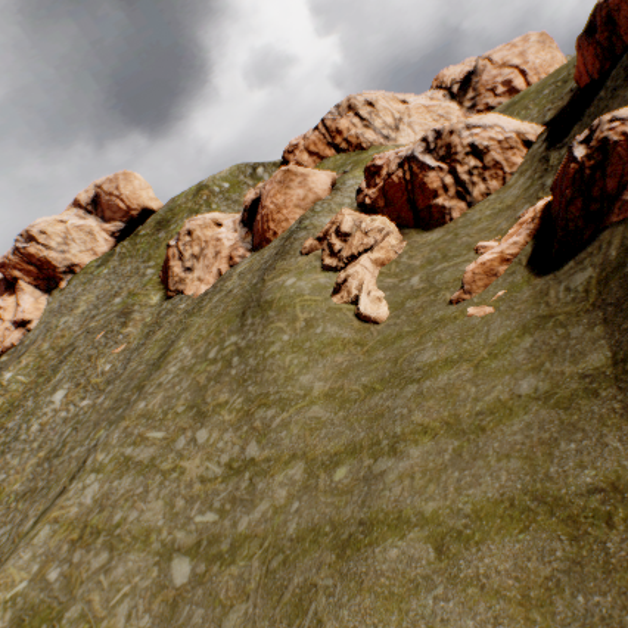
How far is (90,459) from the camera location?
28.3m

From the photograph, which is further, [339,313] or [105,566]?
[339,313]

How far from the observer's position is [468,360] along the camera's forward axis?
51.0 ft

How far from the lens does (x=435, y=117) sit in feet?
184

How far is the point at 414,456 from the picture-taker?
44.0ft

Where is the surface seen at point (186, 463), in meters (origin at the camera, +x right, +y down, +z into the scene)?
(-5.59, 6.63, 22.01)

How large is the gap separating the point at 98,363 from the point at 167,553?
105 ft

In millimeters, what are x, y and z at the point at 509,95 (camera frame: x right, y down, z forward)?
(23669, -26519, 54005)

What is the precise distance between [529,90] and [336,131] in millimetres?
24337

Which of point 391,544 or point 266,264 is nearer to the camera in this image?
point 391,544

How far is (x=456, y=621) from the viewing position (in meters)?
8.86

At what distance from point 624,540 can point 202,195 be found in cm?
6844

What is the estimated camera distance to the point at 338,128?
2350 inches

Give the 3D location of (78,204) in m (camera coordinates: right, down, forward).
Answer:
(-38.04, -18.21, 80.46)

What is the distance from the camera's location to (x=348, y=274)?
2592 centimetres

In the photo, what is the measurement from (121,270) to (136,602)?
2226 inches

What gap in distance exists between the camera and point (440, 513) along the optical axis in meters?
11.1

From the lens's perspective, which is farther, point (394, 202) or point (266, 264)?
point (266, 264)

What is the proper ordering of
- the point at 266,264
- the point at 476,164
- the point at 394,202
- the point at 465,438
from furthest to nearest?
the point at 266,264 > the point at 394,202 > the point at 476,164 > the point at 465,438

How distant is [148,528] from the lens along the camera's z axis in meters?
19.9

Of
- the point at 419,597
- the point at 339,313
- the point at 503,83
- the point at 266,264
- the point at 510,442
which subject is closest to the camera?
the point at 419,597

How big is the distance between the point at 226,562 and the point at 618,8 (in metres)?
29.7

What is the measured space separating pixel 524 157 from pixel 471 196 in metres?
4.08
